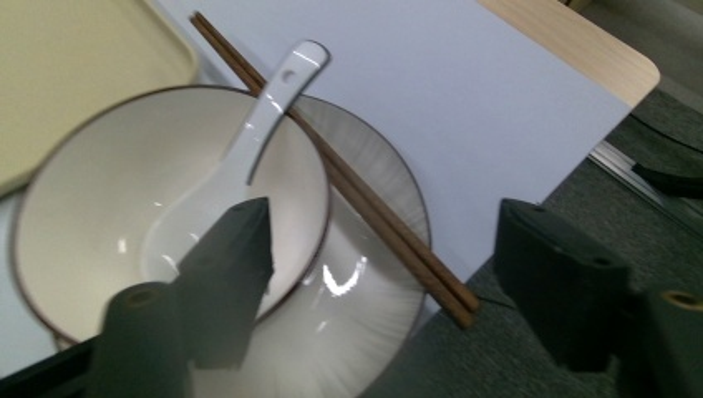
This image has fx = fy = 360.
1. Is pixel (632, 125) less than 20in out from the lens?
No
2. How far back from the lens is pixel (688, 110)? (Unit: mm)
1013mm
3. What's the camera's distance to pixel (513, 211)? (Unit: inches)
3.5in
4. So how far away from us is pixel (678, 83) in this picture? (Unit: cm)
101.1cm
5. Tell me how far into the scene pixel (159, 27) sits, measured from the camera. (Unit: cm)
26.7cm
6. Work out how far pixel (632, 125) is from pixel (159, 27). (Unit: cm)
115.9cm
